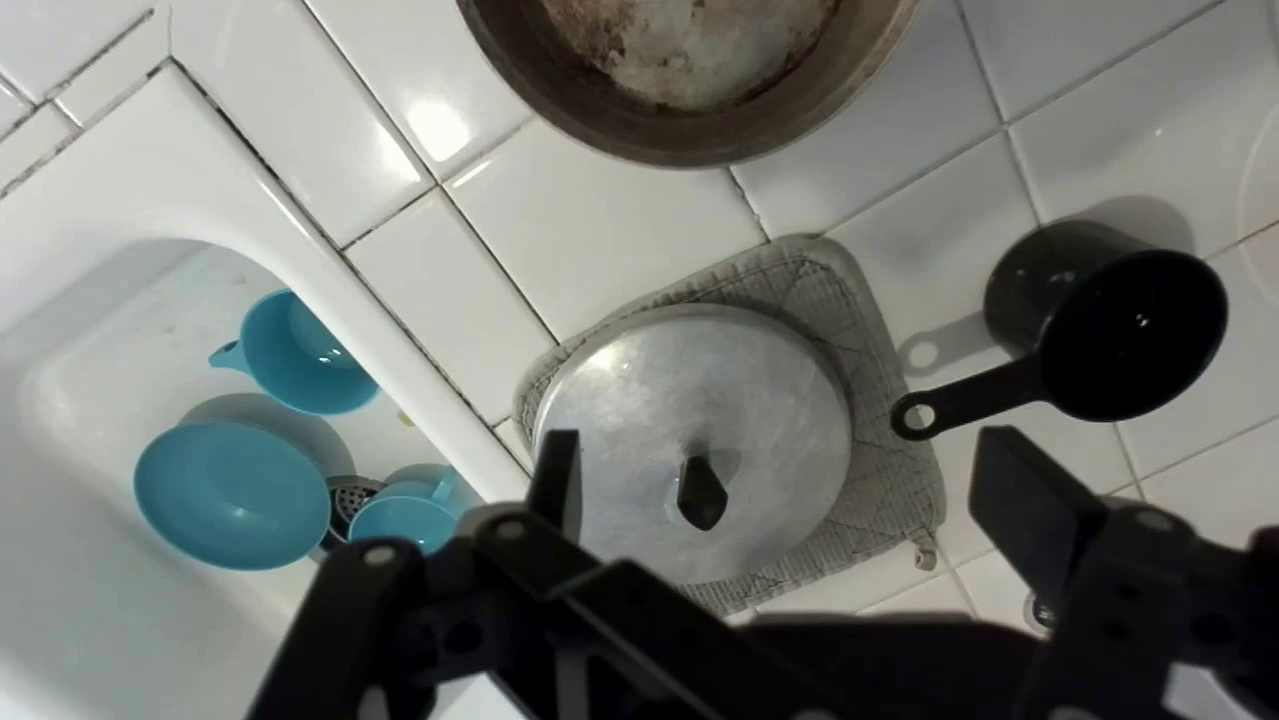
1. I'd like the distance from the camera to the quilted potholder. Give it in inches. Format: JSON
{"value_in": 15.2}
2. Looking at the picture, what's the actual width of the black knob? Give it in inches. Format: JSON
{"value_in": 0.9}
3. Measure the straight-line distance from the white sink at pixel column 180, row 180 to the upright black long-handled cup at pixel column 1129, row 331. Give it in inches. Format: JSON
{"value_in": 16.3}
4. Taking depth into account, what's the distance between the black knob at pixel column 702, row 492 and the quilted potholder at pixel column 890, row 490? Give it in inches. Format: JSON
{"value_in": 5.1}
